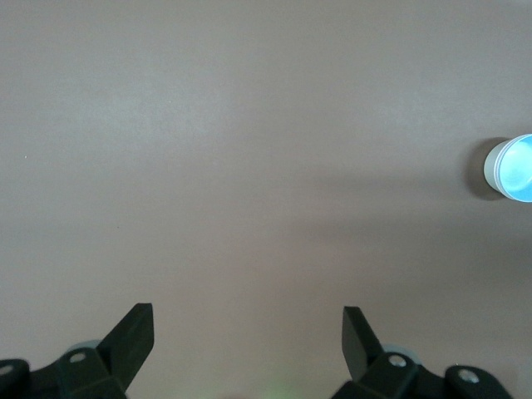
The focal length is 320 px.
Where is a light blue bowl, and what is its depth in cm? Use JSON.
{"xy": [509, 162], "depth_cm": 57.9}
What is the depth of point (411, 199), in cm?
61.5
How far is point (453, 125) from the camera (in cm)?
59.4
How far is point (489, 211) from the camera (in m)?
0.62
